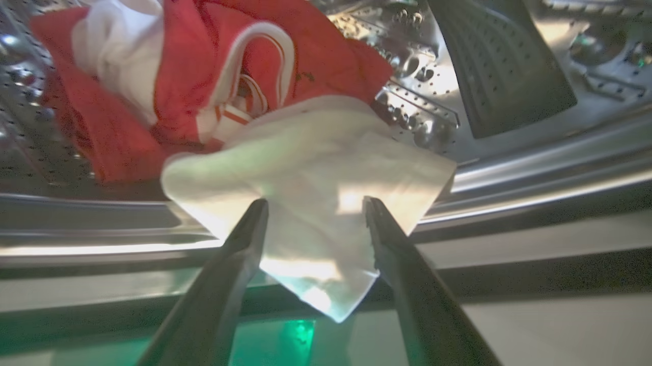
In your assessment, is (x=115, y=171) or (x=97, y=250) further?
(x=115, y=171)

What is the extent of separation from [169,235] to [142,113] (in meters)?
0.106

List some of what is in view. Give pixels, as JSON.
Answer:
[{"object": "white cloth", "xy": [306, 173]}, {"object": "red clothes", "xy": [326, 60]}]

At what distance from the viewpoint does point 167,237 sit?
119mm

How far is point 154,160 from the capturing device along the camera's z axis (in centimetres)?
15.4

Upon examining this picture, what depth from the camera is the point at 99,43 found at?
0.554 ft

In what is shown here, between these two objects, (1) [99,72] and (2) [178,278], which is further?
(1) [99,72]

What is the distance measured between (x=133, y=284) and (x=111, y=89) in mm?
146

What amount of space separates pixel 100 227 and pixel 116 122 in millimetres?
76

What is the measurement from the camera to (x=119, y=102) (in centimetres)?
16.3

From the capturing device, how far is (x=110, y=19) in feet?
0.550

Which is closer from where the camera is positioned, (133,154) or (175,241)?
(175,241)

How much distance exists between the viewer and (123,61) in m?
0.175

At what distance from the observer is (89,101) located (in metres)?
0.150

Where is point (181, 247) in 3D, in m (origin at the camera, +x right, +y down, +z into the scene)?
(-0.068, 0.035, 0.119)

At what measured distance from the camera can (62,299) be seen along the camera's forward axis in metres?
0.092

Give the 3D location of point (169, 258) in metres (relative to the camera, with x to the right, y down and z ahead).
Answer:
(-0.072, 0.039, 0.115)

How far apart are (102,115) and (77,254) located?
0.302 ft
